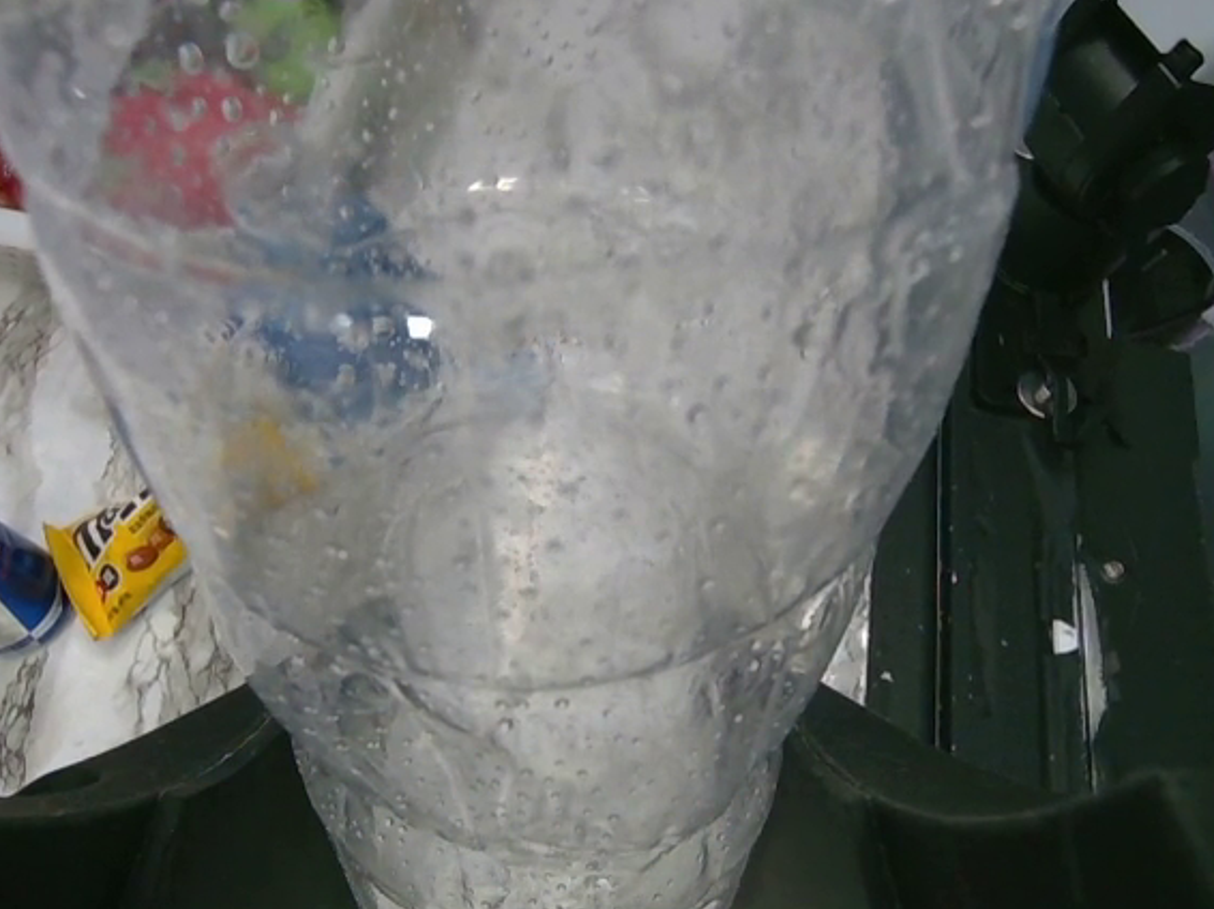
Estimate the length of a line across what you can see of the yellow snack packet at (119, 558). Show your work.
True span: about 4.8 cm
Edge pixels: (97, 514), (144, 607)
Span in pixels = sqrt((144 - 97)^2 + (607 - 514)^2) = 104 px
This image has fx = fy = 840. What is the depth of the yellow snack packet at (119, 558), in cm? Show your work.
Distance from the camera = focal length * true span / span in pixels = 840 * 4.8 / 104 = 38.8 cm
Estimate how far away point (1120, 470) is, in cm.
42.2
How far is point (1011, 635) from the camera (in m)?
0.392
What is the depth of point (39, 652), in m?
0.388
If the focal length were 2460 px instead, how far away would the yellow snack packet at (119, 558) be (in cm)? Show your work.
Distance from the camera = focal length * true span / span in pixels = 2460 * 4.8 / 104 = 113.5 cm
